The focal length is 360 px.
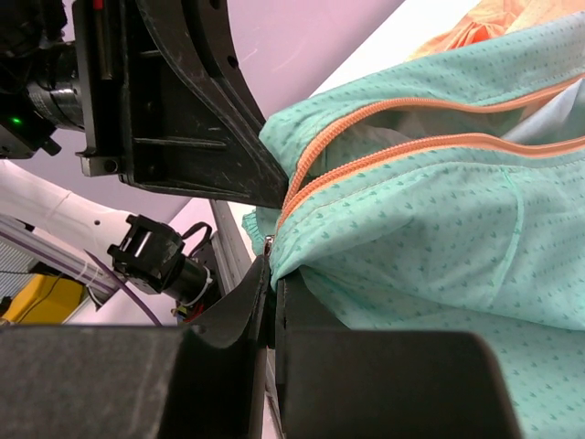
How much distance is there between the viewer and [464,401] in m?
0.031

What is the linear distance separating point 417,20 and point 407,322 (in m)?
0.651

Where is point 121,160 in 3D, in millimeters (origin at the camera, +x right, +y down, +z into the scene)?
(-85, -32, 177)

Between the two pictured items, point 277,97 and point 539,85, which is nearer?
point 539,85

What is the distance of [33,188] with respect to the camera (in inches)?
16.78

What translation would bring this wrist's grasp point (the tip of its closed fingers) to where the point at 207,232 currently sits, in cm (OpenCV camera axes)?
(-14.8, -0.3, 49.5)

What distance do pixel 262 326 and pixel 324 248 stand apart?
43 millimetres

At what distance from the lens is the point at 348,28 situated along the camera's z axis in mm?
748

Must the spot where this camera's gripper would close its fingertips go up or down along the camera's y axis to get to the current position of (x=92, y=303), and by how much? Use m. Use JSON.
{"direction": "down", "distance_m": 0.171}

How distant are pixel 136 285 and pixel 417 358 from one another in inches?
20.12

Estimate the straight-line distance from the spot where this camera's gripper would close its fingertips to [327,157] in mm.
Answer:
49

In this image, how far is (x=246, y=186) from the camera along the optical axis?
0.517 ft

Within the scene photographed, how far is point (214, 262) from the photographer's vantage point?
1.910ft

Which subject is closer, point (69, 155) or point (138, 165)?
point (138, 165)

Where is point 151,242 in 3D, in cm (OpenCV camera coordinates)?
(-18.1, 2.3, 45.8)

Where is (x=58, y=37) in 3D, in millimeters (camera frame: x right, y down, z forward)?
(-134, -107, 202)

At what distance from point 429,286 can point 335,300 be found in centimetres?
4.4

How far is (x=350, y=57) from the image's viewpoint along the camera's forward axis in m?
0.726

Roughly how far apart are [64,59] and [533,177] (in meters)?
0.255

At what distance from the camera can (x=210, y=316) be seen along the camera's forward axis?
0.281 ft

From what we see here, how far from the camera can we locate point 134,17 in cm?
15.6

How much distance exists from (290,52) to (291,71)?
0.121 ft

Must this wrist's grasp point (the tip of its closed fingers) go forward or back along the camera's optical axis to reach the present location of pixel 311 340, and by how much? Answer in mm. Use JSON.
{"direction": "back", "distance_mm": 115}

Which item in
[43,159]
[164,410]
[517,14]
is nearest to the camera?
[164,410]

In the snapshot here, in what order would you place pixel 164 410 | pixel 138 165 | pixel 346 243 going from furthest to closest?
pixel 138 165 > pixel 346 243 > pixel 164 410

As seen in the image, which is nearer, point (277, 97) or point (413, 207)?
point (413, 207)

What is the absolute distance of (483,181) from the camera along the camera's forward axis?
0.521 ft
